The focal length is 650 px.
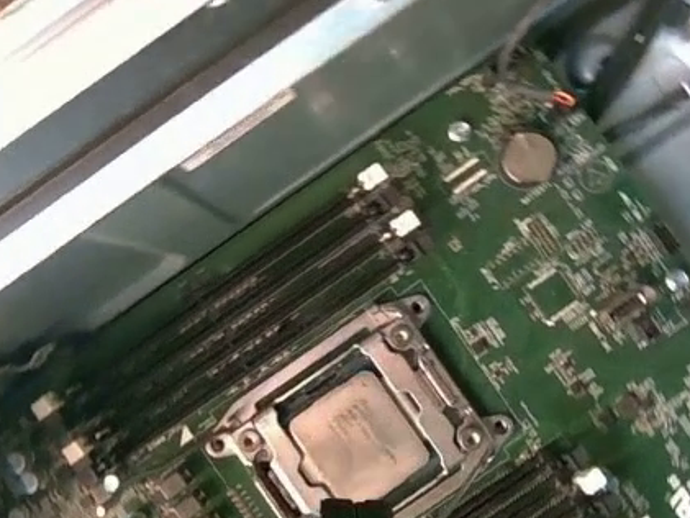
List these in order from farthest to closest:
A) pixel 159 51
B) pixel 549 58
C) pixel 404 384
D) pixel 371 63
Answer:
pixel 549 58 > pixel 404 384 > pixel 371 63 > pixel 159 51

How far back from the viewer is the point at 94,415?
0.245 m

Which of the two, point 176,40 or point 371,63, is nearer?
point 176,40

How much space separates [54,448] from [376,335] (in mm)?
133

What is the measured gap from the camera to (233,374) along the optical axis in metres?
0.248

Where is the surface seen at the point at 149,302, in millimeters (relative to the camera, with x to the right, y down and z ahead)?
(-76, 17, 250)

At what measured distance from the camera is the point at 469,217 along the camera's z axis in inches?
9.99

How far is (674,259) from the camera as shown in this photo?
0.834 ft

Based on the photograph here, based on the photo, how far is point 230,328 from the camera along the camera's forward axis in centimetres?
24.9

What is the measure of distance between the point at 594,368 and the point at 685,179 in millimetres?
88

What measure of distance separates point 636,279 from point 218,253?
6.34 inches

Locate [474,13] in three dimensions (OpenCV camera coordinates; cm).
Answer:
(3.8, -7.2, 19.4)

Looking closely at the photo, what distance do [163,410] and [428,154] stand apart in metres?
0.143

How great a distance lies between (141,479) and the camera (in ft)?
0.811

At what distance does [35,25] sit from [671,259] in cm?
28.0

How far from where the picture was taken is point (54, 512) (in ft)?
0.807

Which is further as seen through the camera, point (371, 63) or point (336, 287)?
point (336, 287)

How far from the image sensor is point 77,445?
0.749 feet

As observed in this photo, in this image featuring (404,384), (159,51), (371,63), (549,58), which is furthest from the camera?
(549,58)

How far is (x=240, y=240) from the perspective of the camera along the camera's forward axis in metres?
0.251

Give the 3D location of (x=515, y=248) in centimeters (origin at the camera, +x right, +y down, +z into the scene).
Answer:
(6.5, -0.4, 25.4)

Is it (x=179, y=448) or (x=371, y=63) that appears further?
(x=179, y=448)

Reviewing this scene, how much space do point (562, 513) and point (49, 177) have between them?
22.1 centimetres
